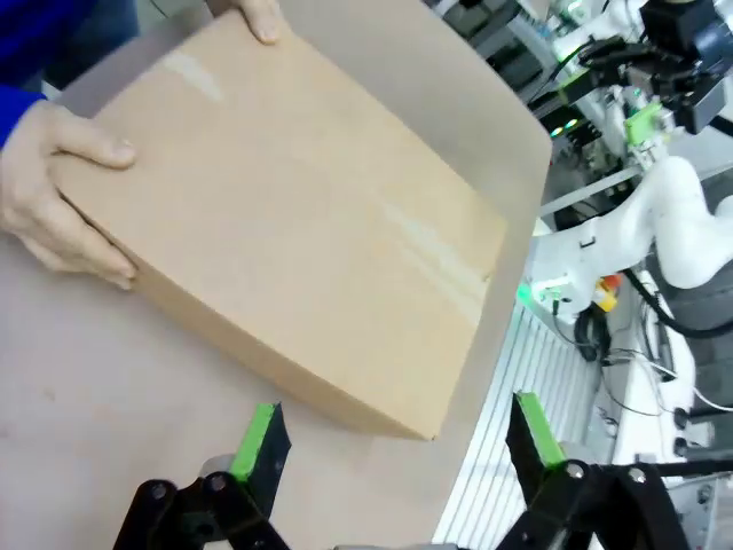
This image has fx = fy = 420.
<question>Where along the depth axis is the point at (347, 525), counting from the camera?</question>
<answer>around 0.360m</answer>
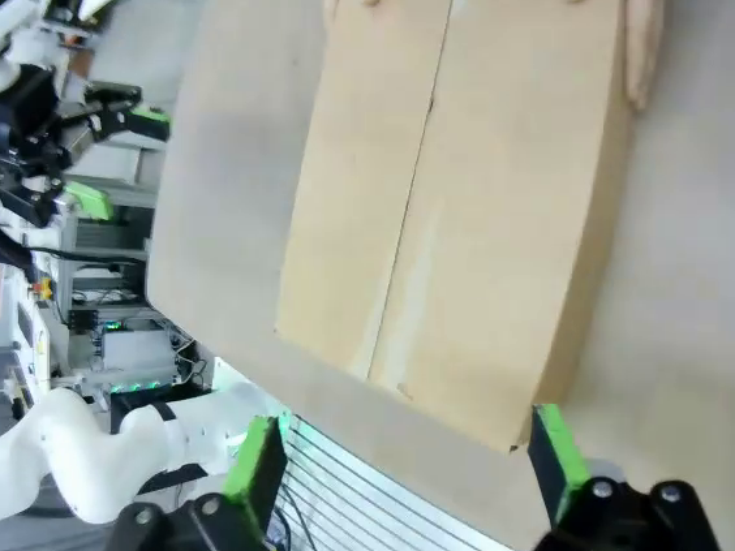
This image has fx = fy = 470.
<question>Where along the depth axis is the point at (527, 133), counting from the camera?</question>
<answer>around 0.271m</answer>
